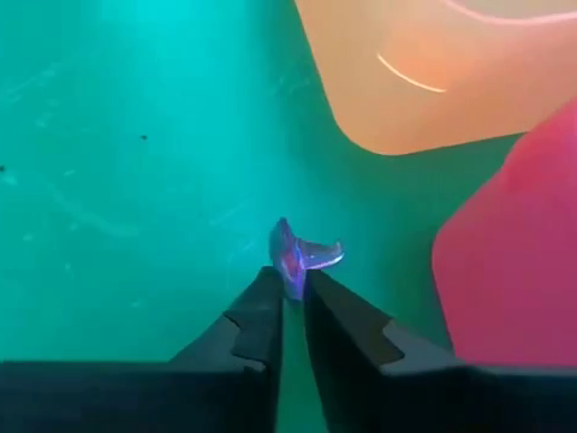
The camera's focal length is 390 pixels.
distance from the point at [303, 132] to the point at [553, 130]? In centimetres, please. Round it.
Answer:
8 centimetres
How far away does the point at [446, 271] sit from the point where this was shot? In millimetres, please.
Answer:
123 millimetres
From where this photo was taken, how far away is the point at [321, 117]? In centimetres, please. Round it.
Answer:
15 centimetres
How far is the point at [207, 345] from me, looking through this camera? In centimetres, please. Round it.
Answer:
6 centimetres
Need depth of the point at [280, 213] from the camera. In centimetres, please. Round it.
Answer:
13 centimetres
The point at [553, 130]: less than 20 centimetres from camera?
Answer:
Yes
